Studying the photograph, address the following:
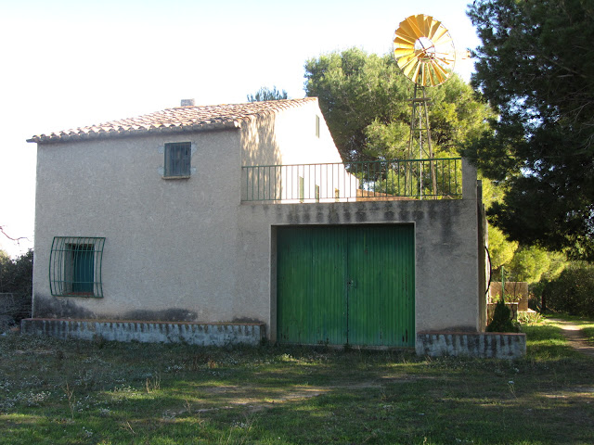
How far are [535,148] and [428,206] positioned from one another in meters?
2.54

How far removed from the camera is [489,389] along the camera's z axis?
7473 mm

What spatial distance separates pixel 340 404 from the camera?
6.71m

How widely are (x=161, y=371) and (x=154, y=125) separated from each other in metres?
5.77

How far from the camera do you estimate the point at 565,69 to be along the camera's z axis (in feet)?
26.5

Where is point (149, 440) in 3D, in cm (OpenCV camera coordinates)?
(-135, 200, 519)

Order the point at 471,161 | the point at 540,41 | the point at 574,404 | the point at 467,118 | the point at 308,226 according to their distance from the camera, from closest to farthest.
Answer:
1. the point at 574,404
2. the point at 540,41
3. the point at 471,161
4. the point at 308,226
5. the point at 467,118

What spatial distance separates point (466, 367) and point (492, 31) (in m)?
5.57

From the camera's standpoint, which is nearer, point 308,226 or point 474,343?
point 474,343

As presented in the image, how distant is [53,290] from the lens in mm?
12992

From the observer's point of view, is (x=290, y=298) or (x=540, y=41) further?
(x=290, y=298)

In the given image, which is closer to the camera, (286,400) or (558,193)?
(286,400)

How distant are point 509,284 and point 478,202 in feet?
28.2

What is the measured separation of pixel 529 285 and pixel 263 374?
21982 millimetres

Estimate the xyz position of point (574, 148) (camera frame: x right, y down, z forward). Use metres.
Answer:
(3.94, -1.05, 8.05)

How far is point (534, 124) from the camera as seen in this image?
8.97m

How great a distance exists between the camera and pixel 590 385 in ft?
25.6

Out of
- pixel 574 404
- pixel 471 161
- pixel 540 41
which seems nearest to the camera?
pixel 574 404

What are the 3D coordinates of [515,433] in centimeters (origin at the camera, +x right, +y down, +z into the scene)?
(209, 202, 542)

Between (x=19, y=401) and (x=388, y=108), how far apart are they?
2268 centimetres

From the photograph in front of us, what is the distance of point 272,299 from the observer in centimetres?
1170

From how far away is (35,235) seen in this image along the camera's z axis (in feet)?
43.9

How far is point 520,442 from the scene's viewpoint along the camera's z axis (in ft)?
16.8
